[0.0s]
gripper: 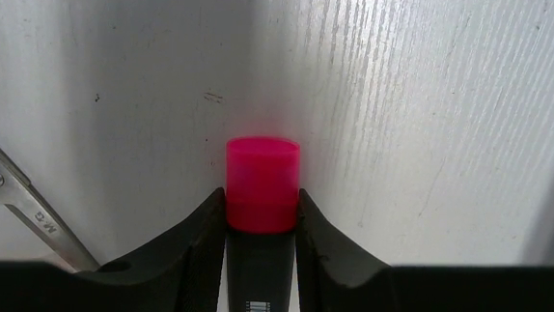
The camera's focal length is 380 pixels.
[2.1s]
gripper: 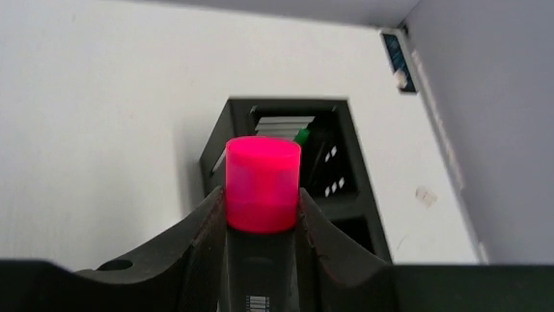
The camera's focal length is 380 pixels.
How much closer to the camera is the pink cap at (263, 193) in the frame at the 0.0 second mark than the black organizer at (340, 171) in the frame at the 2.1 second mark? 18 centimetres.
